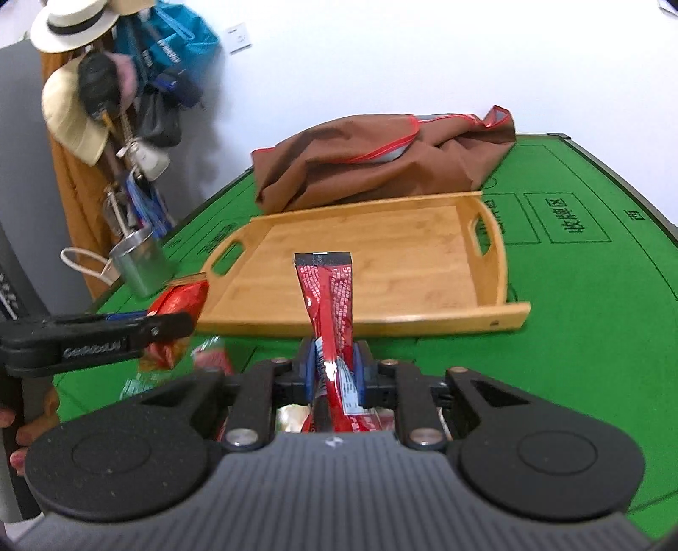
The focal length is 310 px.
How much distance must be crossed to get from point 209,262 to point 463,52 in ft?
2.635

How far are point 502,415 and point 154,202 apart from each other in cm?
100.8

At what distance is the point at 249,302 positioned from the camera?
0.359 meters

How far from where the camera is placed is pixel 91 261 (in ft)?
2.781

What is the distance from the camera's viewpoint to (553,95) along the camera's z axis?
62.1cm

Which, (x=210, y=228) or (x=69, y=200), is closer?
(x=210, y=228)

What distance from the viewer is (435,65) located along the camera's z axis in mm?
692

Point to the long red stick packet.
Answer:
(329,305)

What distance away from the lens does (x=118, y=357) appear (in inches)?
5.33

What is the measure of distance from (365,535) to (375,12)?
960 mm

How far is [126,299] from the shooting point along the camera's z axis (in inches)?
18.52

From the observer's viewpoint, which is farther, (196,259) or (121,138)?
(121,138)

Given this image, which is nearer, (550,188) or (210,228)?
(550,188)

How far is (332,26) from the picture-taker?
0.693 meters

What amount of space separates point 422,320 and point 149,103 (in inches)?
33.34

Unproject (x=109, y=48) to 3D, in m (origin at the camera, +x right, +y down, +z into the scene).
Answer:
(-0.716, -0.704, 0.619)

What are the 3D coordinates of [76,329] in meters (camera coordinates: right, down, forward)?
(-0.130, 0.030, 0.118)

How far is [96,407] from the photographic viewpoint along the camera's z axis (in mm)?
272
